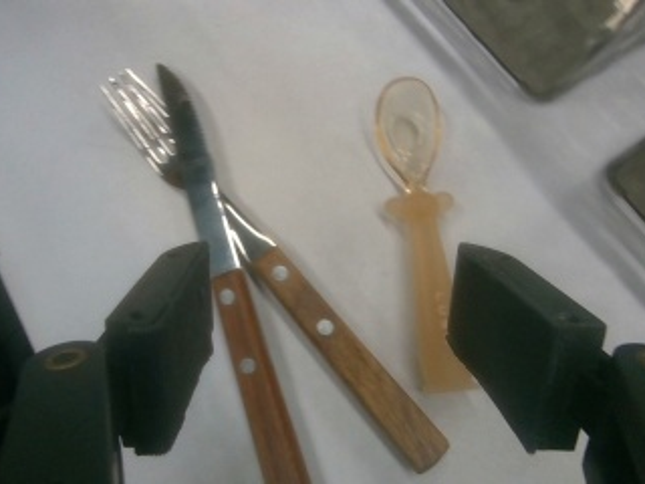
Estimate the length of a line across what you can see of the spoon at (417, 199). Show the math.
Actual size ≈ 13.8 cm
Endpoints: (402, 79), (442, 389)
Apparent size = √((442 - 402)² + (389 - 79)²) = 313 px
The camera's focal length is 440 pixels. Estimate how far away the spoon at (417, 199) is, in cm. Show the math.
Distance = focal length × actual size / apparent size = 440 × 13.8 / 313 = 19.4 cm
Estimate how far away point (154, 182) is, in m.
0.197
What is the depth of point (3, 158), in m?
0.203
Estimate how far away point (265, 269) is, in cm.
17.1
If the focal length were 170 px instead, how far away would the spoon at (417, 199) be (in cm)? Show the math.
Distance = focal length × actual size / apparent size = 170 × 13.8 / 313 = 7.5 cm
